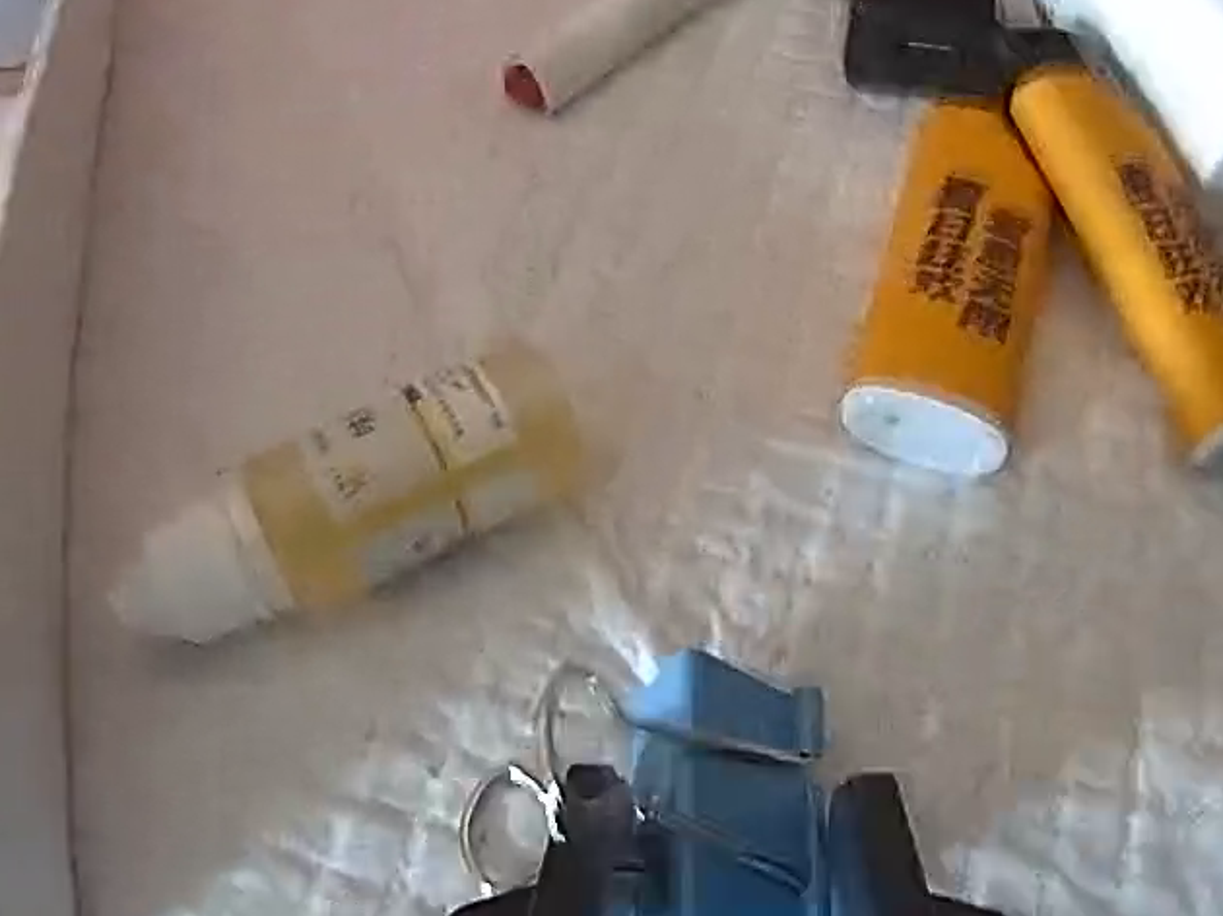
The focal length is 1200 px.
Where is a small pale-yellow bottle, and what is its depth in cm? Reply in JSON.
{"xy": [371, 523], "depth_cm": 13.7}
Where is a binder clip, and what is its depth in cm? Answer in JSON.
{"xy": [730, 843], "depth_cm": 11.3}
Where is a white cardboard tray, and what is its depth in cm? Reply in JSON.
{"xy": [22, 425], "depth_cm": 13.2}
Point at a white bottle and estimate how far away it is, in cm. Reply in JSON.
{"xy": [1187, 47], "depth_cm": 17.7}
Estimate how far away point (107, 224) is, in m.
0.181
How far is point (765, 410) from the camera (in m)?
0.167
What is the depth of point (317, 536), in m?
0.135
